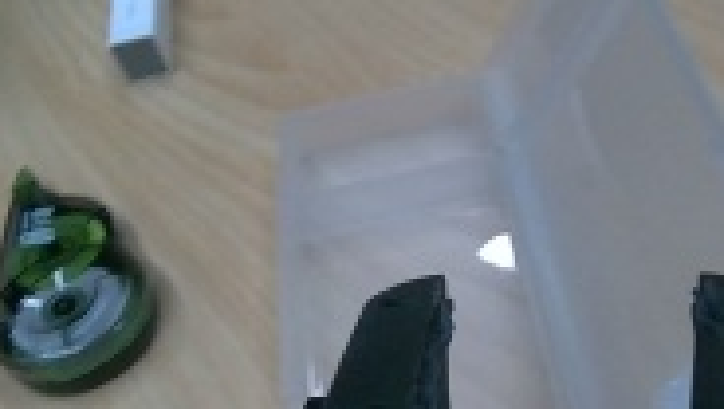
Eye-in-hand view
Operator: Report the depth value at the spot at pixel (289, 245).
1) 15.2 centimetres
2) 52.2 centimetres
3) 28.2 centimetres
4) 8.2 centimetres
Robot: 3)
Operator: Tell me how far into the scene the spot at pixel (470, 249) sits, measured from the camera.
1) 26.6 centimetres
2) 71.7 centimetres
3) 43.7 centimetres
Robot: 1)
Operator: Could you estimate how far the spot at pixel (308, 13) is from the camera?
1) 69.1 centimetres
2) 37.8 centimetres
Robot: 2)
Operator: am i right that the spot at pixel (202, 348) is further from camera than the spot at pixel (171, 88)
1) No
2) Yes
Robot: 1)
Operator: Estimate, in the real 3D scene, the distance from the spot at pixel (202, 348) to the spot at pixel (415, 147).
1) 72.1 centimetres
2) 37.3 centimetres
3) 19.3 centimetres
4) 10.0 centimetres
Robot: 4)
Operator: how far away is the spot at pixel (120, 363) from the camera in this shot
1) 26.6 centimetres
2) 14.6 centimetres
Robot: 1)
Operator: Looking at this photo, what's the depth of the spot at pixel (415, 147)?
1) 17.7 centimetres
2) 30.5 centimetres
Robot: 2)
